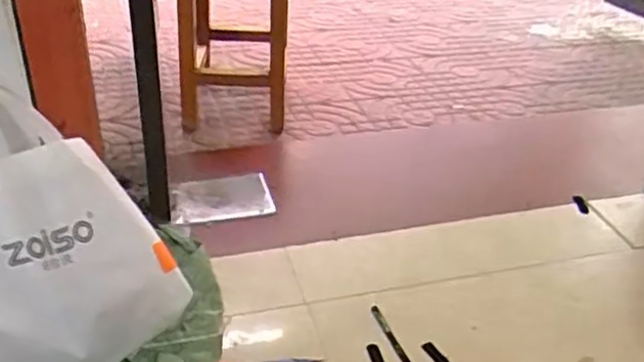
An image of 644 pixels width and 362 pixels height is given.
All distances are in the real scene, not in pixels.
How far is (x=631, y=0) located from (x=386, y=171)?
5.090 ft

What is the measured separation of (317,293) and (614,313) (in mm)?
462

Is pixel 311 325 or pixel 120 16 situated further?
pixel 120 16

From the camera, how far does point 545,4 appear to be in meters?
2.570

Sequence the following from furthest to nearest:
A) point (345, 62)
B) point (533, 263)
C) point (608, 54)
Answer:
1. point (608, 54)
2. point (345, 62)
3. point (533, 263)

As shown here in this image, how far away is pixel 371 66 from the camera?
183.1 centimetres

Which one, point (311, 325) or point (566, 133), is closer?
point (311, 325)

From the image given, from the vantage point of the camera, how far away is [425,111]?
1.650 metres

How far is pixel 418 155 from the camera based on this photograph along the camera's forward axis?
5.096ft

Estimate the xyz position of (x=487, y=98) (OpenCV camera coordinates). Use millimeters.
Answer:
(419, -208, 1764)

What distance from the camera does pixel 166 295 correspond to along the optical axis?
86.8 cm

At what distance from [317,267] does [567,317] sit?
39.2 centimetres

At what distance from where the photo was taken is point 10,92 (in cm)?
81.8

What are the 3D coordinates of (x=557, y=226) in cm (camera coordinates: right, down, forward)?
(42.3, 8.2, 123.8)

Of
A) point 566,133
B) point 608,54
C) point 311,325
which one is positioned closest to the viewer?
point 311,325

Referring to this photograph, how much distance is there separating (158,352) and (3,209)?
0.264m

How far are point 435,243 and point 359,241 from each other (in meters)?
0.130

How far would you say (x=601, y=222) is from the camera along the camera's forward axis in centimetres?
126.1

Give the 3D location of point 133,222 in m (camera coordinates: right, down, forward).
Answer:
(-0.229, 0.051, 0.846)

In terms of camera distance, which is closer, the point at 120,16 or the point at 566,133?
the point at 566,133

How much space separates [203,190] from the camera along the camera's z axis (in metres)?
1.208

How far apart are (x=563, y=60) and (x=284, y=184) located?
1.135m

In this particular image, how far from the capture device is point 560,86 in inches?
74.68
